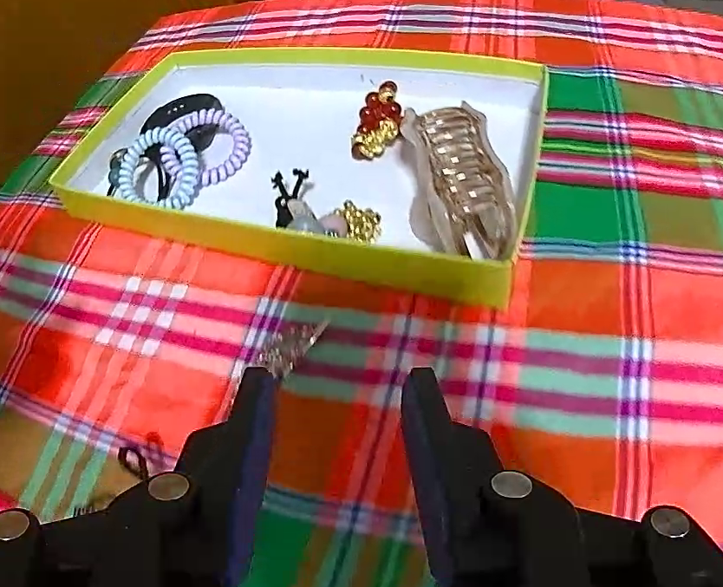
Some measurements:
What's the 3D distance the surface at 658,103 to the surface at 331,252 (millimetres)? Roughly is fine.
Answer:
238 mm
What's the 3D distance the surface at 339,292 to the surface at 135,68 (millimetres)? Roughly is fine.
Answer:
340 mm
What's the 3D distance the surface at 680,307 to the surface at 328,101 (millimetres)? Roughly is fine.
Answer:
248 mm
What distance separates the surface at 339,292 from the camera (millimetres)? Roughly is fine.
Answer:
249 mm
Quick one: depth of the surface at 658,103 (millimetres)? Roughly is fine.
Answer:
292 mm
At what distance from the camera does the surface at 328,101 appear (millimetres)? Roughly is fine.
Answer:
336 mm
